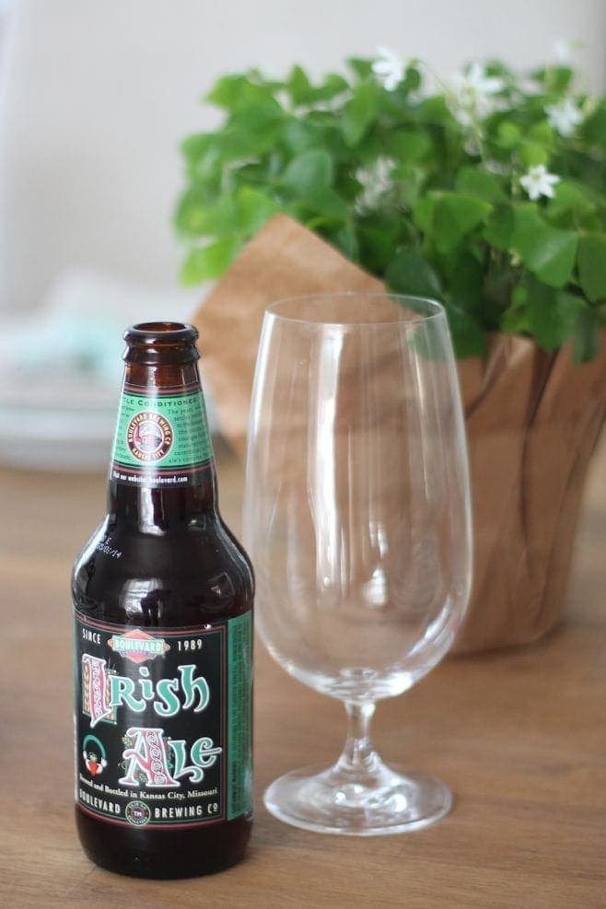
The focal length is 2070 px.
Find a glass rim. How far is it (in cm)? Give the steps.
Pixel: (359, 294)
Opposite edges: (265, 308), (444, 308)
Apparent span = 444 - 265 = 179 px
Actual span ≈ 6.7 cm
Distance from the camera = focal length · actual span / apparent span = 2070 · 6.7 / 179 = 77.5 cm
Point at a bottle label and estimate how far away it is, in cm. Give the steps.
Pixel: (163, 723)
Opposite edges: (159, 629), (167, 828)
Apparent span = √((167 - 159)² + (828 - 629)²) = 199 px
Actual span ≈ 6.8 cm
Distance from the camera = focal length · actual span / apparent span = 2070 · 6.8 / 199 = 70.7 cm
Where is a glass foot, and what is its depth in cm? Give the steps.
Pixel: (357, 800)
Opposite edges: (263, 798), (451, 802)
Apparent span = √((451 - 263)² + (802 - 798)²) = 188 px
Actual span ≈ 7.1 cm
Distance from the camera = focal length · actual span / apparent span = 2070 · 7.1 / 188 = 78.2 cm
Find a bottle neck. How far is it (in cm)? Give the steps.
Pixel: (161, 451)
Opposite edges: (161, 365), (161, 532)
Apparent span = 532 - 365 = 167 px
Actual span ≈ 5.8 cm
Distance from the camera = focal length · actual span / apparent span = 2070 · 5.8 / 167 = 71.9 cm
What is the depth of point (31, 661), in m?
0.91
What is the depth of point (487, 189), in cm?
86.1
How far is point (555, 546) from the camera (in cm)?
91.4
